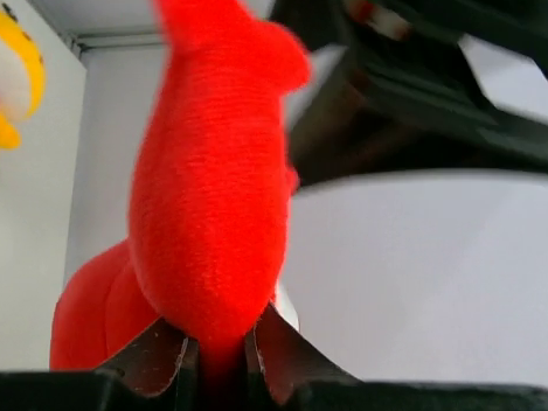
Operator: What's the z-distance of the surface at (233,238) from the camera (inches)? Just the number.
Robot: 3.9
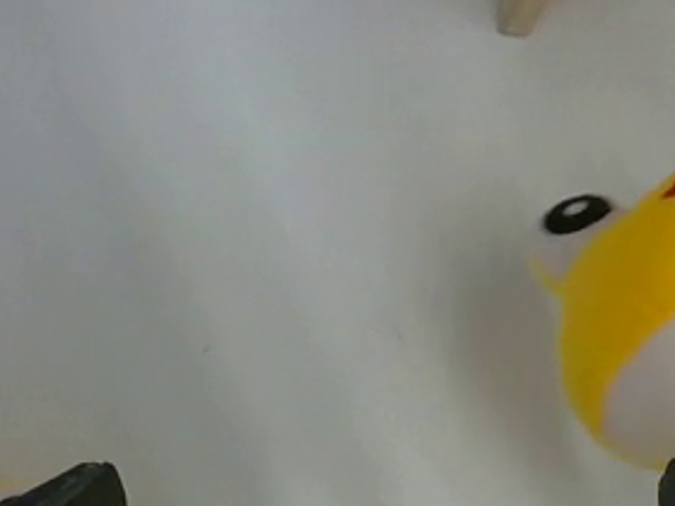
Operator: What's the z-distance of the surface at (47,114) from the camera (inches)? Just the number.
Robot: 17.4
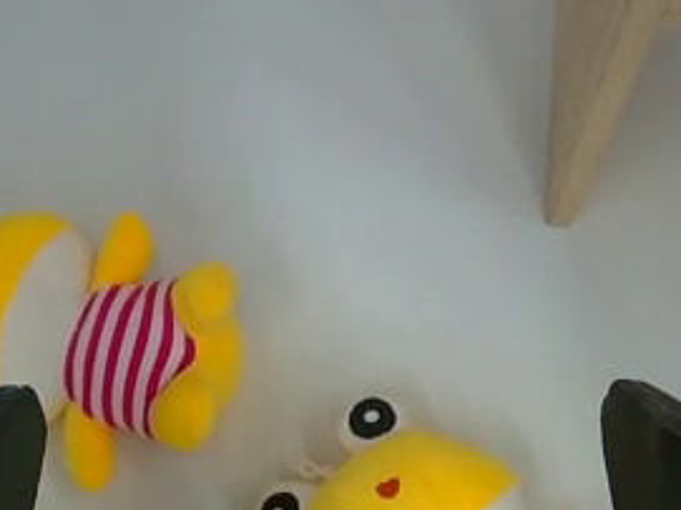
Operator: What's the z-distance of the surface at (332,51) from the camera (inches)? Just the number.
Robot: 25.1
